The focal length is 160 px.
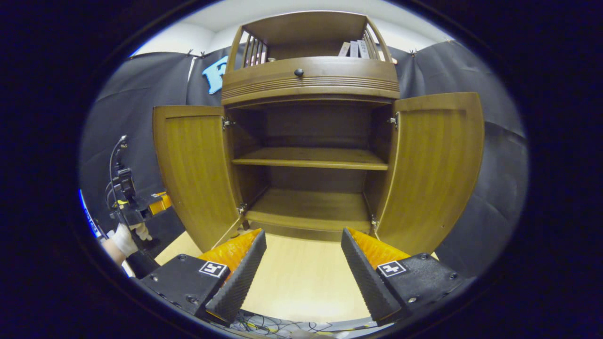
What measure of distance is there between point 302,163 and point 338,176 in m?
0.417

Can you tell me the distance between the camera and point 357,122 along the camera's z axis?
0.677 meters

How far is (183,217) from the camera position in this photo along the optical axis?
30.1 centimetres

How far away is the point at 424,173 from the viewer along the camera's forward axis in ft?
0.758

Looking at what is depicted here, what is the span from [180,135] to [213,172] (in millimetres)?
180

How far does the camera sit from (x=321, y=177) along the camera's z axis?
2.716ft

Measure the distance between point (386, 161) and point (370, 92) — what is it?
0.244 meters

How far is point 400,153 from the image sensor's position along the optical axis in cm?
33.1

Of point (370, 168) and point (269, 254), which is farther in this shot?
point (269, 254)

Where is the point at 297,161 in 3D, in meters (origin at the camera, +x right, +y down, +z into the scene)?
(-0.017, -0.040, 0.463)

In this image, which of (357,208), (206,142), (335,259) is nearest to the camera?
(206,142)

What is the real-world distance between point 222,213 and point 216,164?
8.12 inches

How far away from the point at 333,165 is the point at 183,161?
42.1 centimetres

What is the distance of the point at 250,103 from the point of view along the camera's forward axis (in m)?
0.396

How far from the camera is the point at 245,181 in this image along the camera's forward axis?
2.032 ft

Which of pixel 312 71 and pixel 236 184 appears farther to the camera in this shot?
pixel 236 184

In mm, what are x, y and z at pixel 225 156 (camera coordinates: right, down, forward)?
(-261, -65, 460)

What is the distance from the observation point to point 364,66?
0.289 metres

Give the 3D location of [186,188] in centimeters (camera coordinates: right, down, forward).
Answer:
(-31.6, 4.7, 31.8)

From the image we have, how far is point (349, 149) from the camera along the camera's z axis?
63.4 cm

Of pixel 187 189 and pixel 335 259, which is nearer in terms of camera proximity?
pixel 187 189

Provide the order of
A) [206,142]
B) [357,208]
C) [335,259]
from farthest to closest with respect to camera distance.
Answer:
[357,208] > [335,259] > [206,142]

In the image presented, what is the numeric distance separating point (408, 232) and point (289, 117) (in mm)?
740
